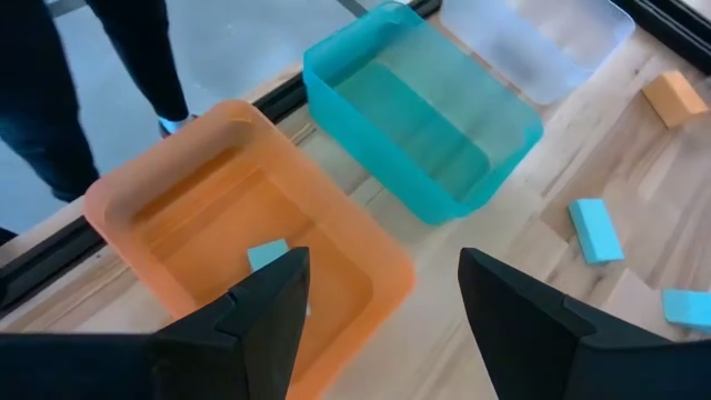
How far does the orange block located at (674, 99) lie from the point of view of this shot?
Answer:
42.0 cm.
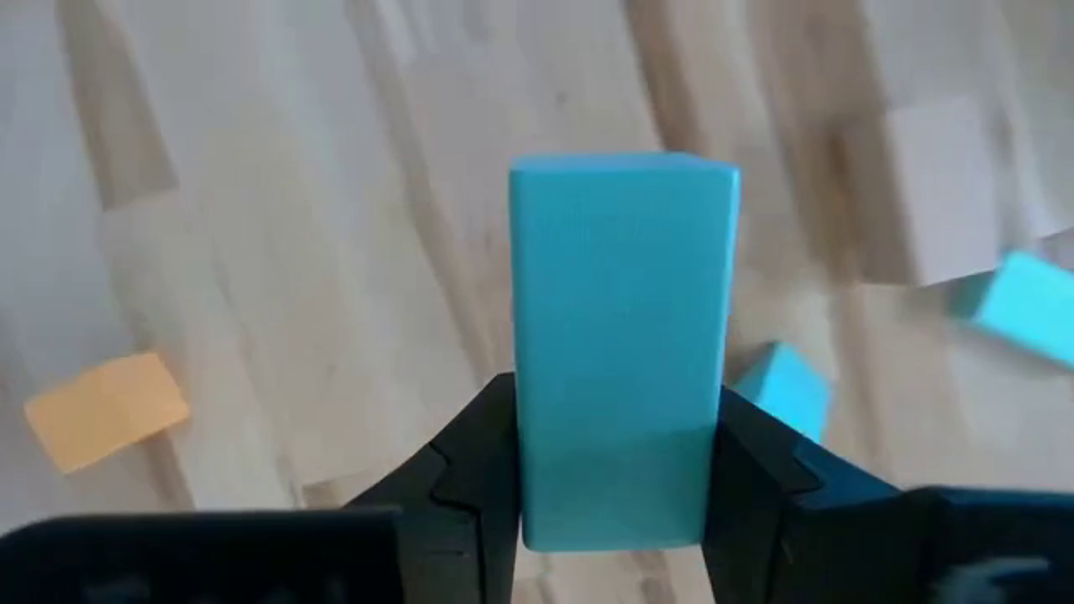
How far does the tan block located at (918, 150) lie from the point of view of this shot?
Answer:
18.3 cm.
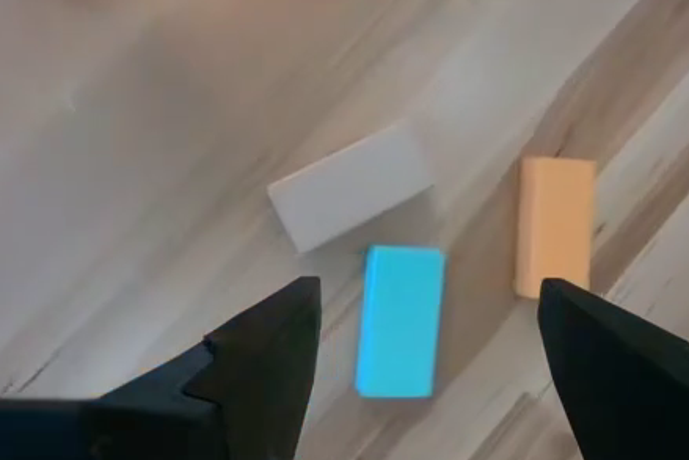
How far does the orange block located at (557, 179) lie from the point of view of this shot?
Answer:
21.8 cm.
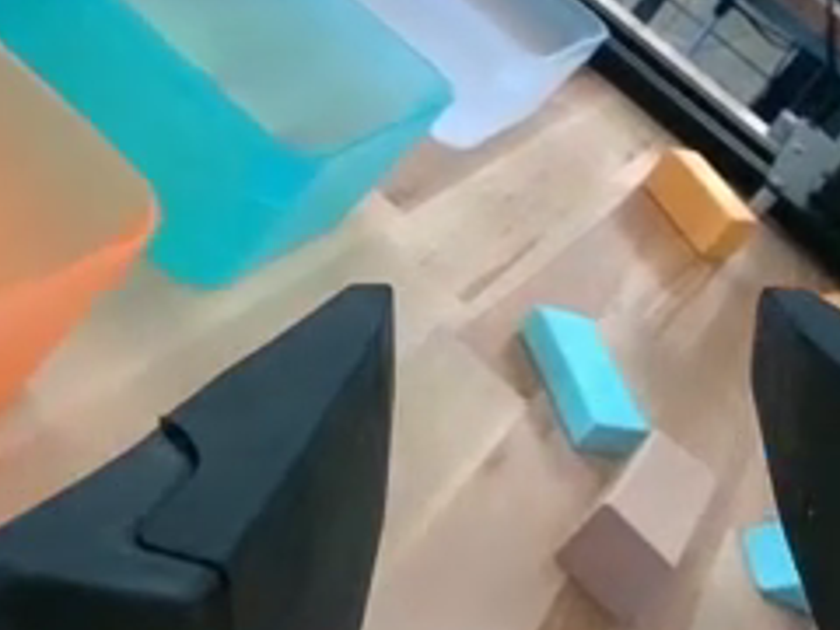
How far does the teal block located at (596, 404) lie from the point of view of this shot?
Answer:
42.3 cm.
